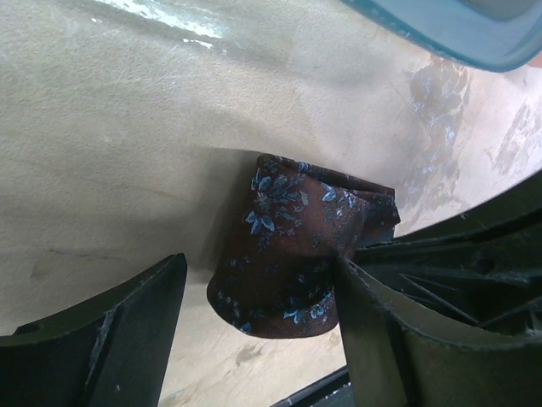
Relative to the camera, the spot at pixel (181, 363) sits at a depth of 18.6 cm.
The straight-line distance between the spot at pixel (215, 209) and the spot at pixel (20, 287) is 8.0 cm.
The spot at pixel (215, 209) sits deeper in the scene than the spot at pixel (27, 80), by 6.0 cm.
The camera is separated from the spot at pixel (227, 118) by 14.5 cm.
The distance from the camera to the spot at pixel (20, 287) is 11.9 cm.
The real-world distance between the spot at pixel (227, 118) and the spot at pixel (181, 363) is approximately 13.7 cm.
